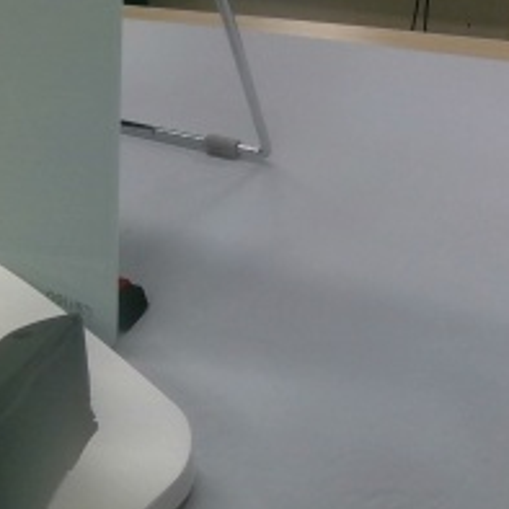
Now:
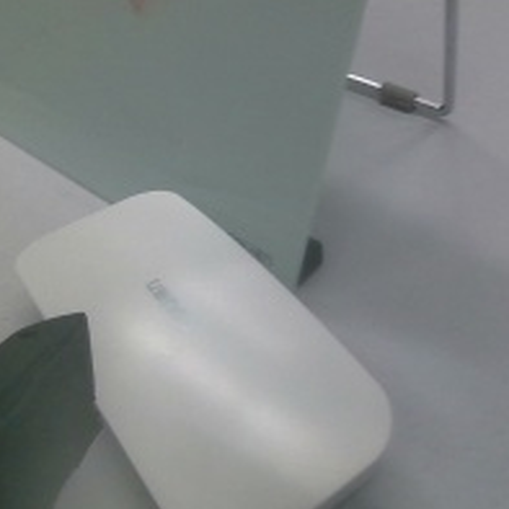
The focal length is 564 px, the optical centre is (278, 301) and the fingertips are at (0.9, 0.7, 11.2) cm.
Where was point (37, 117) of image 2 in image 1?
out of view
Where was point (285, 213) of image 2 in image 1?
[91, 261]
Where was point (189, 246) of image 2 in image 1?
out of view
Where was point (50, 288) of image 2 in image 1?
out of view
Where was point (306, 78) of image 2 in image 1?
[84, 130]
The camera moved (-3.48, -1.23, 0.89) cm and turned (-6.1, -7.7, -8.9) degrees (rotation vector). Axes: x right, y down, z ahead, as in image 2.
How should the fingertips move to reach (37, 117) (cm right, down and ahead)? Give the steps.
Match in image 1: out of view, so can't triangulate
Depth: about 25.5 cm
Right of the camera = (x - centre x) * depth / focal length = (37 - 278) * 25.5 / 564 = -10.9 cm
Down from the camera = (y - centre y) * depth / focal length = (117 - 301) * 25.5 / 564 = -8.3 cm
From the fingertips = (right, down, depth) - fingertips = (-10.9, -8.3, 25.5) - (0.9, 0.7, 11.2) = (-11.8, -9.0, 14.3) cm
Would the fingertips close on that exact spot? no
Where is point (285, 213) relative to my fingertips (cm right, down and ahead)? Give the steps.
Match in image 1: (91, 261)
Lens distortion: small
Without the rotation = (91, 261) rotated by (6.1, 7.7, 8.9) degrees = (182, 180)
Disparity in x = 182 - 285 = -103 px
Pixels from centre = 182 - 278 = -96 px
Depth = (focal length * move right - pixels from centre * move ahead) / disparity = (564 * (-3.48) - (-96) * 0.89) / (-103) = (-1962.72 - (-85.44)) / (-103) = -1877.28 / (-103) = 18.2 cm
Right of the camera = (x - centre x) * depth / focal length = (285 - 278) * 18.2 / 564 = 0.2 cm
Down from the camera = (y - centre y) * depth / focal length = (213 - 301) * 18.2 / 564 = -2.8 cm
From the fingertips = (right, down, depth) - fingertips = (0.2, -2.8, 18.2) - (0.9, 0.7, 11.2) = (-0.7, -3.5, 7.0) cm
Would the fingertips close on that exact spot? no
